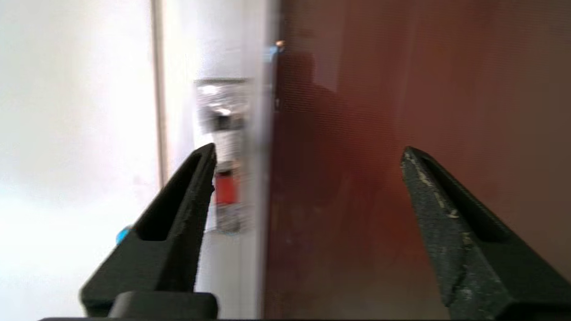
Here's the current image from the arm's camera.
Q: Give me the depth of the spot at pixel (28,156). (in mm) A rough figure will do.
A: Maybe 473 mm.
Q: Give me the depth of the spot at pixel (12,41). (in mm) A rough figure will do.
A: Maybe 424 mm.
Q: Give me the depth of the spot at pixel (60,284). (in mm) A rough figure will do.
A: Maybe 530 mm.
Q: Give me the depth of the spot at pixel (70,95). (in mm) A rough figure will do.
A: Maybe 439 mm.
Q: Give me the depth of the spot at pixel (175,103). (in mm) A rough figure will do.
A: Maybe 422 mm.
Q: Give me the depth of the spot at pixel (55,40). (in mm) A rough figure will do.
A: Maybe 418 mm.
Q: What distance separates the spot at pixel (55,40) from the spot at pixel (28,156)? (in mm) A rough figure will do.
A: 193 mm or so.
